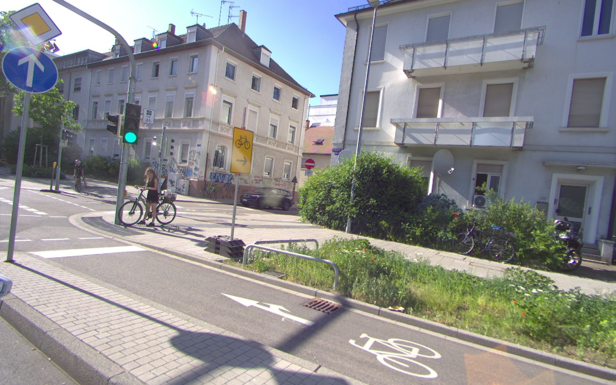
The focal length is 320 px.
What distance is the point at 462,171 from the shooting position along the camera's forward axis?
15.0m

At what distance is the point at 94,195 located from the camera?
17.7 m

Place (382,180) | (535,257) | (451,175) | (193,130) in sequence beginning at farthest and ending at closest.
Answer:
(193,130)
(451,175)
(382,180)
(535,257)

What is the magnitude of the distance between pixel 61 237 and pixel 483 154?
619 inches

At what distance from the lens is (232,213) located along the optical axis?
59.1 ft

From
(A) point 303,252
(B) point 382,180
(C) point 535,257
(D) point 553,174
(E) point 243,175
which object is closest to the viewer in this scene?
(E) point 243,175

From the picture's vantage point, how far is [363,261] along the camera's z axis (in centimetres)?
594

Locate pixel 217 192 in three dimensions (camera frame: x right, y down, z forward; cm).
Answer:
(-778, -70, 2666)

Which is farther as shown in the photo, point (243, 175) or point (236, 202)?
point (236, 202)

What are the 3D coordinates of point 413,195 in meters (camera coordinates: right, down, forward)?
(4.01, -0.22, 12.25)

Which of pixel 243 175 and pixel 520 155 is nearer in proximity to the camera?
pixel 243 175

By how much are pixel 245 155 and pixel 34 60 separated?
136 inches

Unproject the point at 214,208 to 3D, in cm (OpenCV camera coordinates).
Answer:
(-586, 41, 1956)

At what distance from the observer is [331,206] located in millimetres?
12939

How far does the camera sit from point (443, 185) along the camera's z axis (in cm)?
1541

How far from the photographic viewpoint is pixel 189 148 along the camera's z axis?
25.5m

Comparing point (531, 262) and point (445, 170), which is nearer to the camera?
point (531, 262)

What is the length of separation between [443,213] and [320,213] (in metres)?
4.95

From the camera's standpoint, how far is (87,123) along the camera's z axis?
34.3 m

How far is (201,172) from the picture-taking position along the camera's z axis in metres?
24.9

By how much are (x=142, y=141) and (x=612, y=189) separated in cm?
3184

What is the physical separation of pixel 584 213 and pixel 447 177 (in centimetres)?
545

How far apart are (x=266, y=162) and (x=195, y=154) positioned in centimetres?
753
